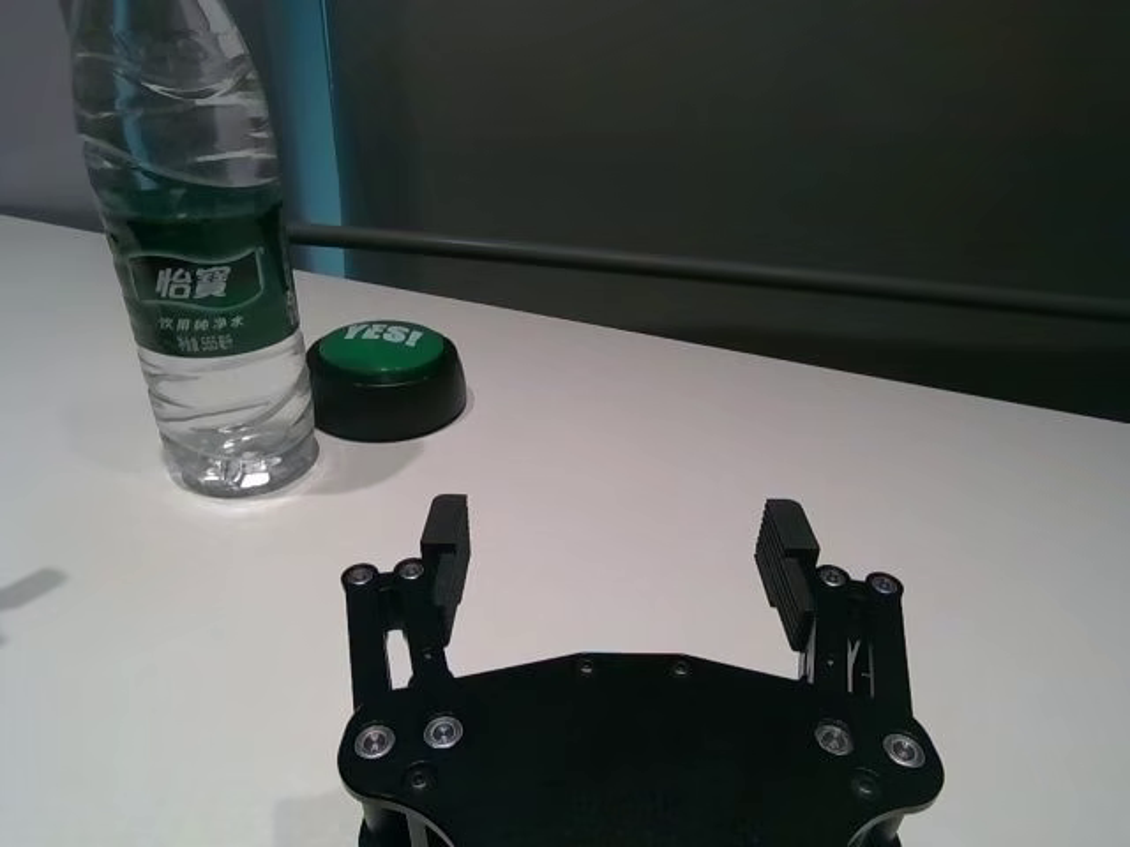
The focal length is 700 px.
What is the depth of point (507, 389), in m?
0.39
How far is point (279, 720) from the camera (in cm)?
20.8
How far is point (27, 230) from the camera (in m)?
0.57
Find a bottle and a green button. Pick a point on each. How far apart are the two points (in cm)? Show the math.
Bottle: pixel (170, 104), depth ≈ 21.9 cm
Green button: pixel (382, 352), depth ≈ 34.5 cm
Difference across the image ≈ 7.3 cm
Depth difference = 34.5 - 21.9 = 12.6 cm
Distance = sqrt(difference across the image^2 + depth difference^2) = sqrt(7.3^2 + 12.6^2) = 14.6 cm
